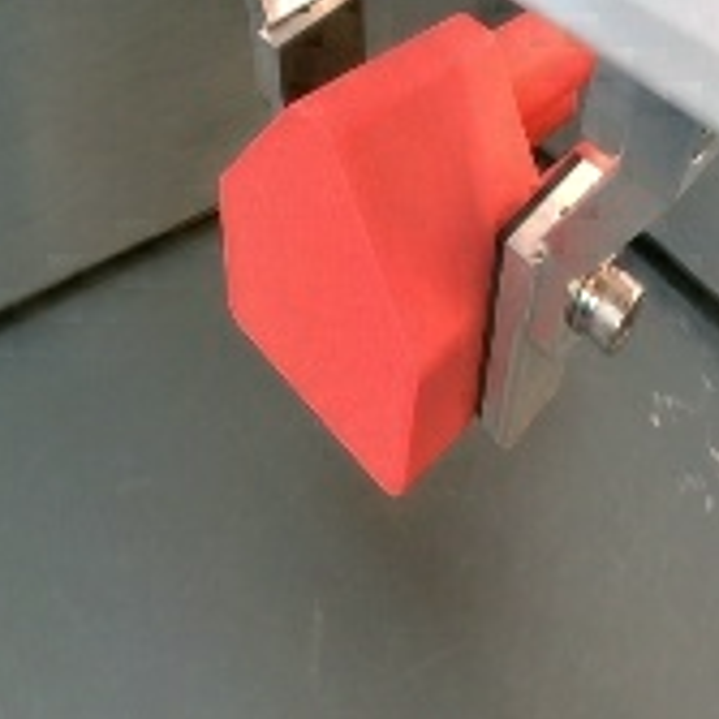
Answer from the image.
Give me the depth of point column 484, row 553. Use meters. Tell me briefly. The z-distance from the camera to point column 484, row 553 is 0.194 m.
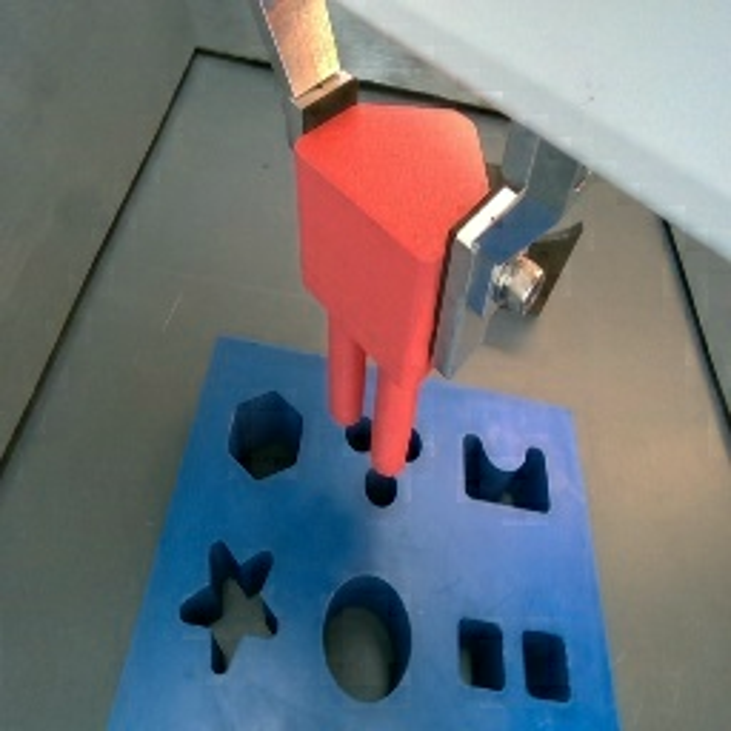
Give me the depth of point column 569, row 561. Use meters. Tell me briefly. The z-distance from the camera to point column 569, row 561 is 0.242 m.
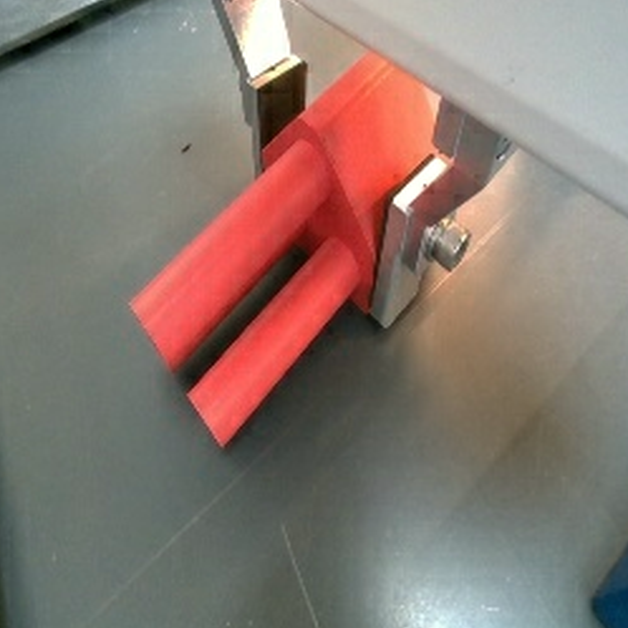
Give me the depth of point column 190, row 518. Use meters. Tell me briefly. The z-distance from the camera to point column 190, row 518 is 0.114 m.
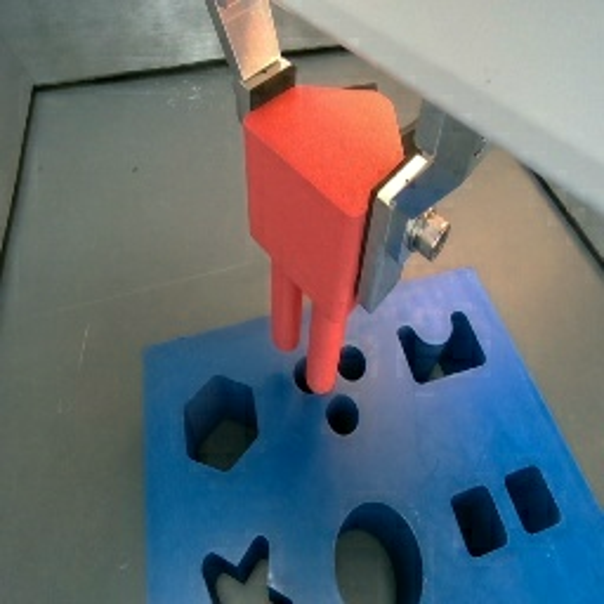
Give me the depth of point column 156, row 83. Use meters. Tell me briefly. The z-distance from the camera to point column 156, row 83 is 0.445 m.
